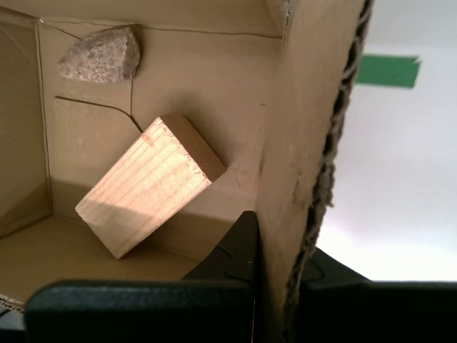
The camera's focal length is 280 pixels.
Which is larger in real life: the wooden block at pixel column 170, row 164 or the rock?
the wooden block
Picture-wise, is the rock up or down from the wooden block at pixel column 170, row 164?
up
Direction check: does moving the wooden block at pixel column 170, row 164 to the green scrap mean going left or right in the image?
right
Which direction on screen, down or up, brings the green scrap to the wooden block at pixel column 170, row 164?
down
relative to the green scrap, is the rock left or right in the picture?
left
